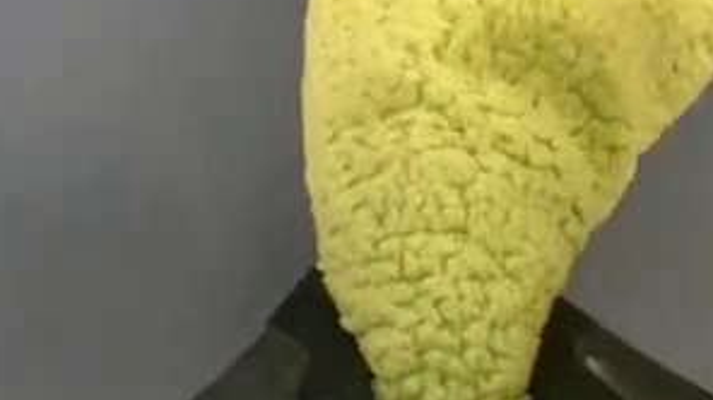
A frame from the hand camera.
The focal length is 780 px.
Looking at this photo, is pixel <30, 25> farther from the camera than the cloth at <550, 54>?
yes

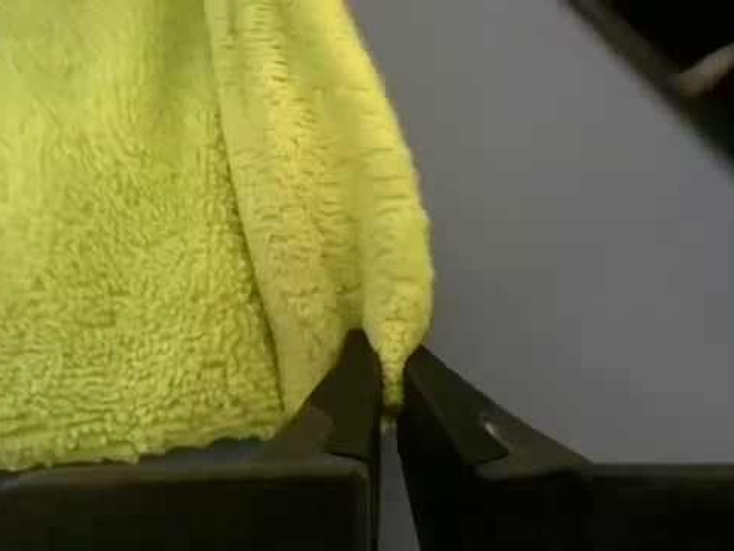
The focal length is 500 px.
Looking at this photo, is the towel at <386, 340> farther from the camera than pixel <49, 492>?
yes

